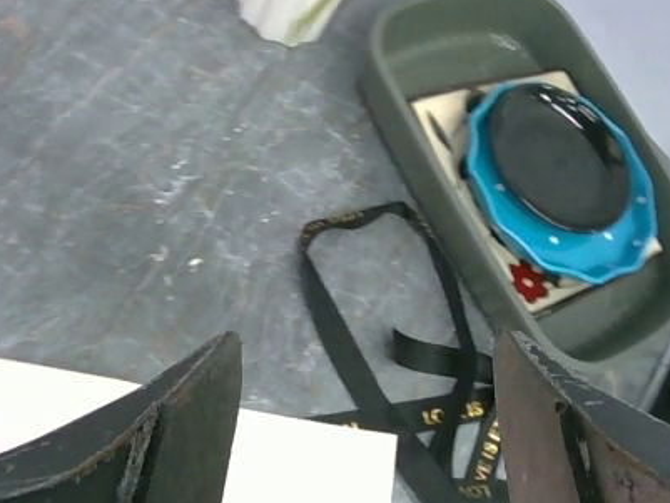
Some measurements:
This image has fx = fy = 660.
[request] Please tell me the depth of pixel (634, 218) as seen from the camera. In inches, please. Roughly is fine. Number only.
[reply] 23
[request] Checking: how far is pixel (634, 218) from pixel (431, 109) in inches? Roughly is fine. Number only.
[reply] 8
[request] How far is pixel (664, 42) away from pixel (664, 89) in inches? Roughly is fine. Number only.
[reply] 2
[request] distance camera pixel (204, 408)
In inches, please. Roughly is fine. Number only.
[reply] 5
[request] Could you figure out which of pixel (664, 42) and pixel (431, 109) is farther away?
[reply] pixel (664, 42)
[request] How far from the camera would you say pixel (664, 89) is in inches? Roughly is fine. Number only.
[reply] 29
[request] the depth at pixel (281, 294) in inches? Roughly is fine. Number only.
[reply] 19
